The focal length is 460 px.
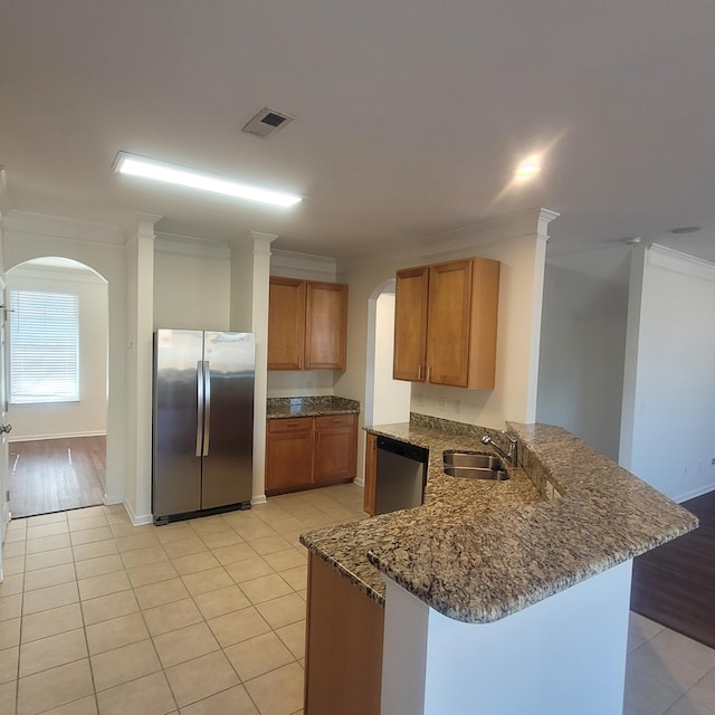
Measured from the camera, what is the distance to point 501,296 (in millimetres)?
3652

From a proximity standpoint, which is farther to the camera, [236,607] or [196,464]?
[196,464]

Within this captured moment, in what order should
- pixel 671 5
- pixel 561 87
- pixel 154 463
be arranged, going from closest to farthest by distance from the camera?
1. pixel 671 5
2. pixel 561 87
3. pixel 154 463

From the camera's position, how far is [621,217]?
11.0 feet

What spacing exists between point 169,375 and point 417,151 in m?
2.85

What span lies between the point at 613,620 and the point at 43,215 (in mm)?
4812

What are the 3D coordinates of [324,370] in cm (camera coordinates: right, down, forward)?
(-41, 16, 570)

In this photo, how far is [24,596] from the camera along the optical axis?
2.91m

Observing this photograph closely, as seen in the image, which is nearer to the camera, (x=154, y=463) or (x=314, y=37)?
(x=314, y=37)

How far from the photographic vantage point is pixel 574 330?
5965 millimetres

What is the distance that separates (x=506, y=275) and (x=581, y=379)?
10.2 ft

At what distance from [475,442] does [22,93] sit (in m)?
3.44

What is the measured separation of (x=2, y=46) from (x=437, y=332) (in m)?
3.05

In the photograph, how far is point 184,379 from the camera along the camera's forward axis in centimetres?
410

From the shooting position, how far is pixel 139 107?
6.57 feet

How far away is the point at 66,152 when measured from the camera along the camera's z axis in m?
2.51

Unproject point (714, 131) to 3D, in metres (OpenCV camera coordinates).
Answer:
(1.55, -0.98, 2.00)

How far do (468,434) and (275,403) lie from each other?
246 centimetres

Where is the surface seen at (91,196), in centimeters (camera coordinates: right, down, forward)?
(-193, -117, 333)

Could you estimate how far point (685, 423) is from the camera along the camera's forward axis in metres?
5.06

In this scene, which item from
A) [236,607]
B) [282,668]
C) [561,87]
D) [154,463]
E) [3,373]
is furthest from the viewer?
[154,463]

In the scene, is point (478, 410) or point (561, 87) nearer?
point (561, 87)

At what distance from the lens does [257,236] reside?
14.4 ft
